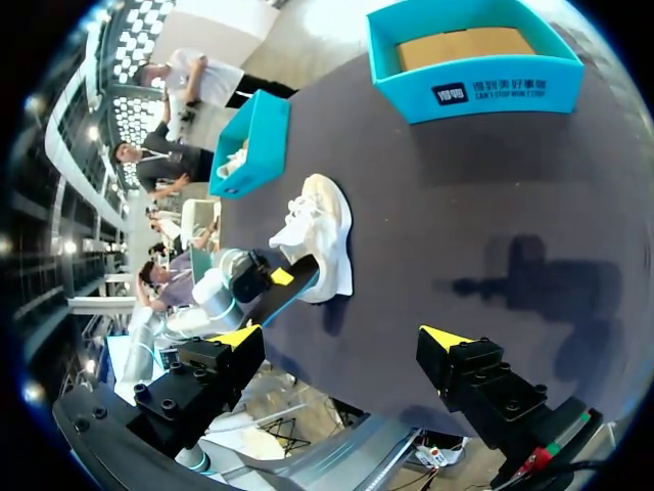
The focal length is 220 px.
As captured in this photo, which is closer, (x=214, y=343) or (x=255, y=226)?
(x=214, y=343)

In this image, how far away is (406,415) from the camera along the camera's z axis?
357 millimetres

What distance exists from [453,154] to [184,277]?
2.082 metres

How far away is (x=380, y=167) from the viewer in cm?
41.7

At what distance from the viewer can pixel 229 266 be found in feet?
1.683

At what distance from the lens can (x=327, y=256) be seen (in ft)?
1.337

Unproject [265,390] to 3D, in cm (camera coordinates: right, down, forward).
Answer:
(-69.9, 127.4, 158.8)

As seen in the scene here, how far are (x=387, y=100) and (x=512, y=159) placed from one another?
303 mm

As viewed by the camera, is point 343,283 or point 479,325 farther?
point 343,283

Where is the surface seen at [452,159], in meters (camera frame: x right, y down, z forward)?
(0.198, -0.165, 0.323)

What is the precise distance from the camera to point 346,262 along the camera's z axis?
0.453 meters

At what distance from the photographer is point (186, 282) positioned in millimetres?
1551

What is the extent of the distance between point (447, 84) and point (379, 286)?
0.390 metres

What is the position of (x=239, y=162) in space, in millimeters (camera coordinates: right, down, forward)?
(-358, -314, 650)

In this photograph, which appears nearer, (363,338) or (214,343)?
(214,343)

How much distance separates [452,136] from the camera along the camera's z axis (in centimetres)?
31.8

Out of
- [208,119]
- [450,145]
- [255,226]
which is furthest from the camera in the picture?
[208,119]

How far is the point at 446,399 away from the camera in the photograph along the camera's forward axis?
0.071 meters

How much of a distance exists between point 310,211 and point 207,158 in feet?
6.221

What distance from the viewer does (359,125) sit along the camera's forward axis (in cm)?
45.0

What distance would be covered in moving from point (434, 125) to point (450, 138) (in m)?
0.045

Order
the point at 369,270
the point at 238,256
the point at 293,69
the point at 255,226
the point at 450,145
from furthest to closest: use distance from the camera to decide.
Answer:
the point at 293,69, the point at 255,226, the point at 238,256, the point at 369,270, the point at 450,145

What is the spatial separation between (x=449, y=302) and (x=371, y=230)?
0.206 meters
